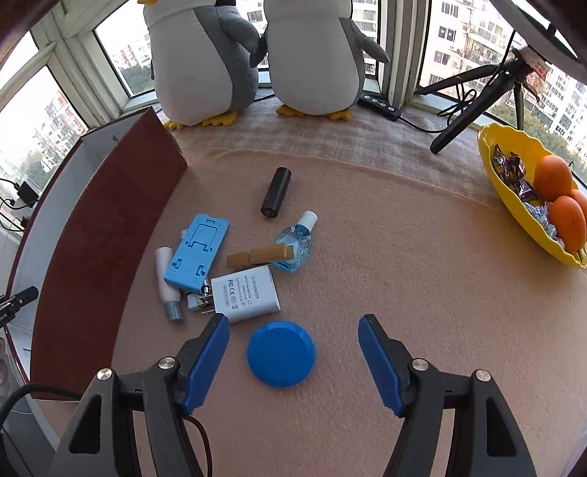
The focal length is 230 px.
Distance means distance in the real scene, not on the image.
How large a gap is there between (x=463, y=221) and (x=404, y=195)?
7.2 cm

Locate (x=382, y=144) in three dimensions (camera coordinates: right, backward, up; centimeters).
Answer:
(10.8, -25.5, 11.8)

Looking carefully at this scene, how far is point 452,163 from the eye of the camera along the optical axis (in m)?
0.233

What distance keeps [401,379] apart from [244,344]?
0.135m

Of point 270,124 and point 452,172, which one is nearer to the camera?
point 452,172

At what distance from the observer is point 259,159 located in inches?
10.23

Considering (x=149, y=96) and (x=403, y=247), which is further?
(x=149, y=96)

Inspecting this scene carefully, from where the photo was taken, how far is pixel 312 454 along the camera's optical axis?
0.118 metres

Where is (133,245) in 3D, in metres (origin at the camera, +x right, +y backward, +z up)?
(-0.168, -0.202, -0.004)

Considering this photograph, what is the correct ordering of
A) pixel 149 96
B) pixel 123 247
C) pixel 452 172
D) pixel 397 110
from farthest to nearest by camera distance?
pixel 149 96 → pixel 397 110 → pixel 452 172 → pixel 123 247

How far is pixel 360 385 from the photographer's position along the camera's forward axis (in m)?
0.142

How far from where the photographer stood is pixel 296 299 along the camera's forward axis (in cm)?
18.0

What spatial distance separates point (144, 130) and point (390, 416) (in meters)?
0.343

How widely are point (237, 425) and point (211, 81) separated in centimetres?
39.4

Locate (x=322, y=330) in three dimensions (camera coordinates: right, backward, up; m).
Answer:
(0.022, -0.166, -0.070)

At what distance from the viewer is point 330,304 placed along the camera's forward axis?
6.89 inches

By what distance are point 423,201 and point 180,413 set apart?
0.819 ft

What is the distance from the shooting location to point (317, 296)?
0.179 metres

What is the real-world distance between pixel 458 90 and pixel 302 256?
306 millimetres

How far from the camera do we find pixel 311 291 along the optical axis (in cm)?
18.2

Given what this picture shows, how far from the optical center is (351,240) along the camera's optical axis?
0.652 feet

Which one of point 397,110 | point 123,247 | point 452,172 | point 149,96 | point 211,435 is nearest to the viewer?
point 211,435

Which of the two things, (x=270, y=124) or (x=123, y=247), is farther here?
(x=270, y=124)
